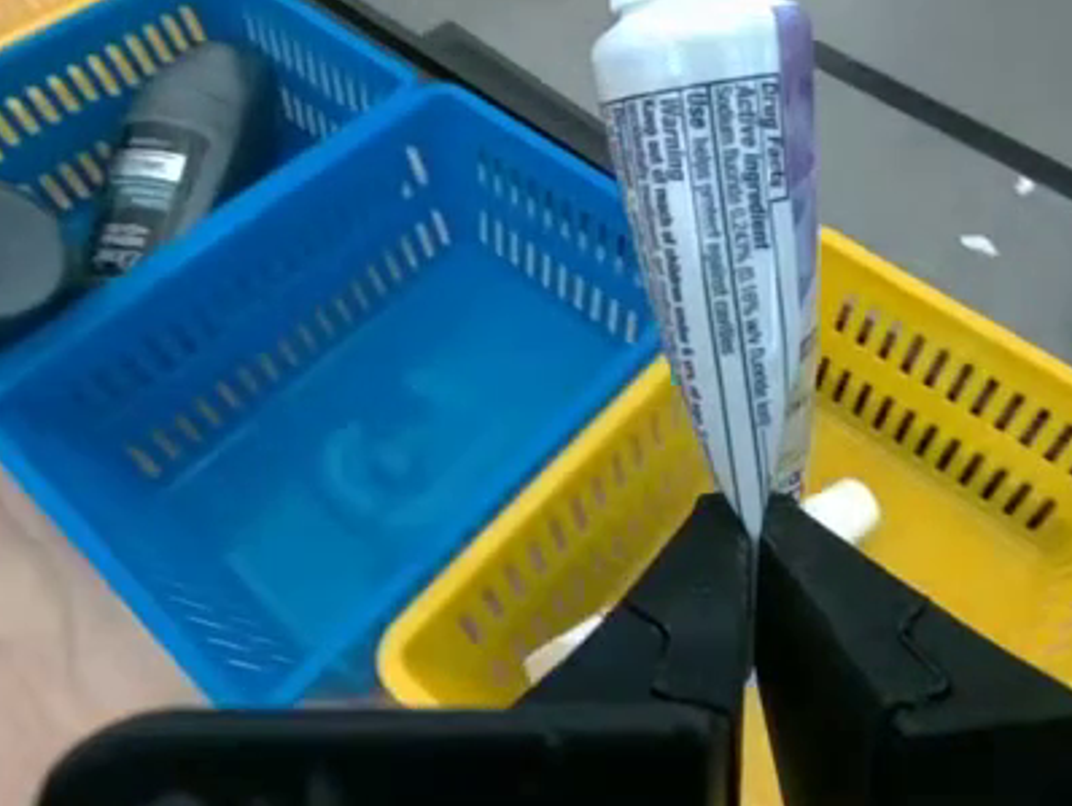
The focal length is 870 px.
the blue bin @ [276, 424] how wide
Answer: Measured across, the blue bin @ [276, 424] comes to 6.0 in.
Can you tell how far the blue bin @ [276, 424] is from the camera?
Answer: From where the picture was taken, the blue bin @ [276, 424] is about 10.3 in away.
